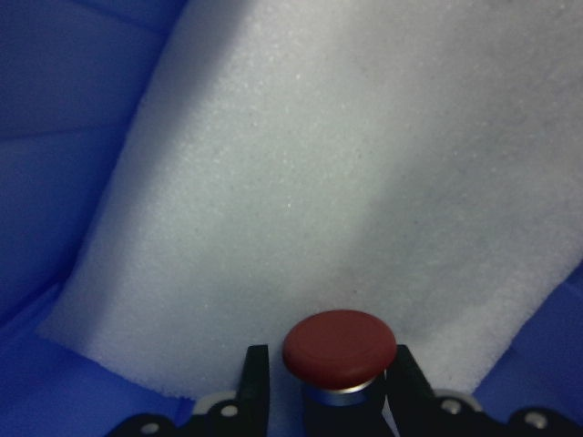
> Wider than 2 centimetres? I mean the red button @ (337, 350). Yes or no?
Yes
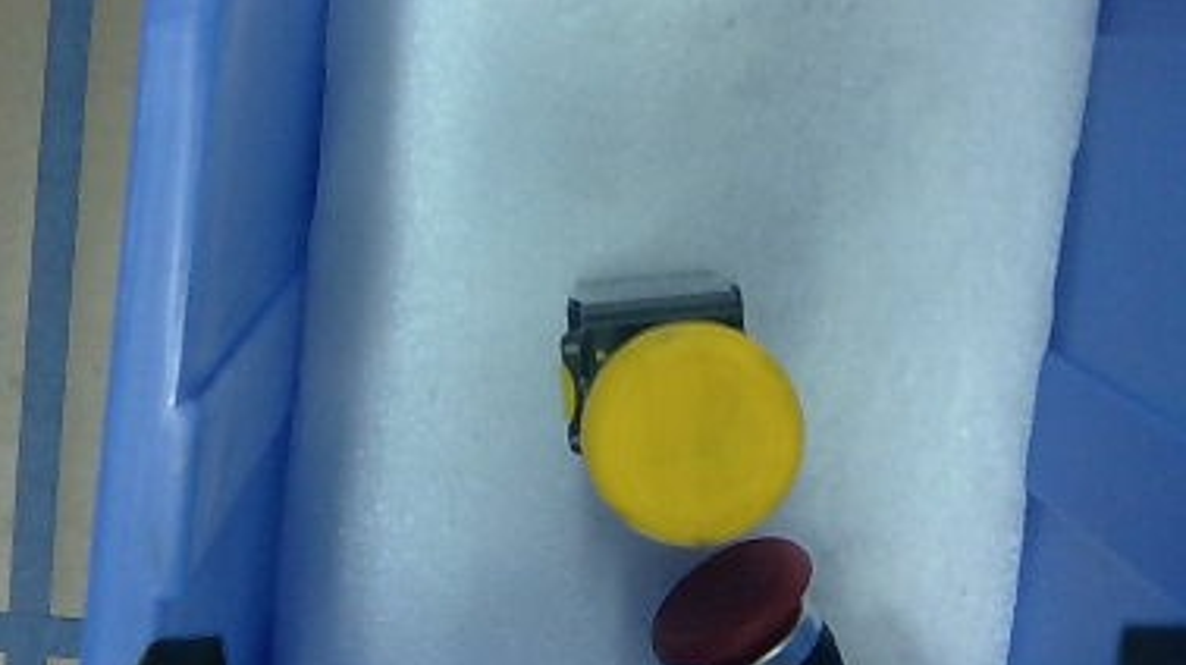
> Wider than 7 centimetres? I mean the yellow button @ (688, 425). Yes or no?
No
